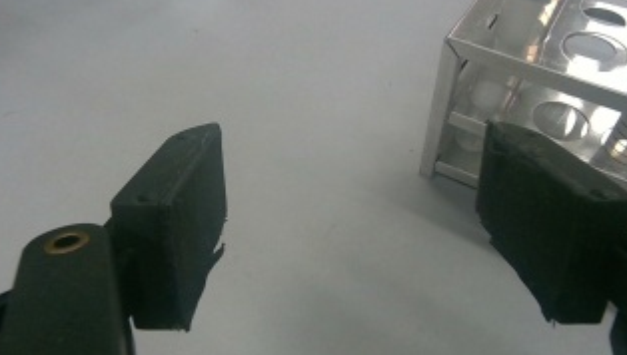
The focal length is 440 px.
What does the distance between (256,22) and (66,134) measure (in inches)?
4.96

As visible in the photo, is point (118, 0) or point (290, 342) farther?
point (118, 0)

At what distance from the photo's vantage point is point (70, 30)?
0.274 m

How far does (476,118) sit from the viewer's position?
6.09 inches

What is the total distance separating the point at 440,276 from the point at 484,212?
73mm

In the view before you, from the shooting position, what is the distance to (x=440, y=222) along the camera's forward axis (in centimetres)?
17.8

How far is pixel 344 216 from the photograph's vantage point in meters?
0.183

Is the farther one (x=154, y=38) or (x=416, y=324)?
(x=154, y=38)

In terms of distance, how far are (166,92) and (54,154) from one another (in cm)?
6.2

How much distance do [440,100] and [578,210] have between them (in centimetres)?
9.1

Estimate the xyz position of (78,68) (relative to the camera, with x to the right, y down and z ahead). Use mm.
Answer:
(-136, -63, 251)

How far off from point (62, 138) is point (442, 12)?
0.227 m

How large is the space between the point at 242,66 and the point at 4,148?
126 millimetres

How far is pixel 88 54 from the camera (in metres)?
0.258

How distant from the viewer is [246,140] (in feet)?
0.690

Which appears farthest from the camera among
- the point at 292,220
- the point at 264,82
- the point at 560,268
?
the point at 264,82

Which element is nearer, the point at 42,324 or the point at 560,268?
the point at 42,324

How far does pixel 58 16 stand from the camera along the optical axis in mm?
285

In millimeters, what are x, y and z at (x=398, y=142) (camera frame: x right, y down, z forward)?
(40, -17, 204)

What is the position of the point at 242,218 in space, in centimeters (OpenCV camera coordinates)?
(-3.0, 1.7, 18.5)

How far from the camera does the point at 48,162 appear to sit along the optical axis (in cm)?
20.9

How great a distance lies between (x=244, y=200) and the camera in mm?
190

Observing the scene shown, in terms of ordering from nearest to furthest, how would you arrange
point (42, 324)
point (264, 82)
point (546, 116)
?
point (42, 324) → point (546, 116) → point (264, 82)
